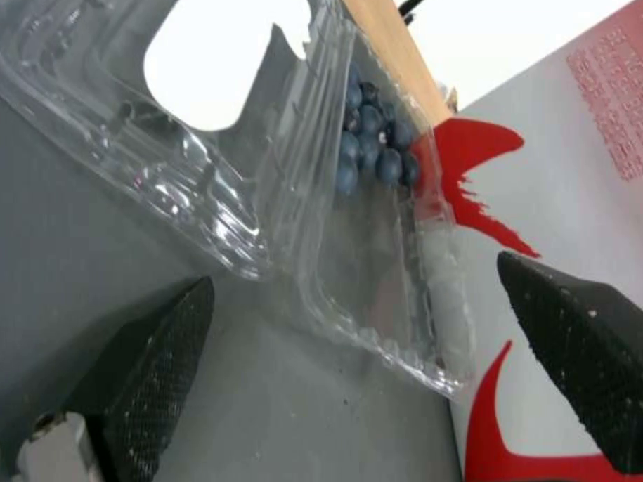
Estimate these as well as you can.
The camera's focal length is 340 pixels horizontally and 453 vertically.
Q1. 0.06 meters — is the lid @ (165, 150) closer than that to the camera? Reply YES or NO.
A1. NO

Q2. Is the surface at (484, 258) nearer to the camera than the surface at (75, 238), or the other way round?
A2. The surface at (75, 238)

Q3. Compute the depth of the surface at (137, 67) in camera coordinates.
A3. 0.126 meters

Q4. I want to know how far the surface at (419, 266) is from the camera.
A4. 0.283 meters

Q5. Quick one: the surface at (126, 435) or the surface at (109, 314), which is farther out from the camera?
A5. The surface at (109, 314)

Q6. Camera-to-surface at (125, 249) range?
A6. 0.104 meters

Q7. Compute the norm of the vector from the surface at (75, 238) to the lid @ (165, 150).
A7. 0.041 meters

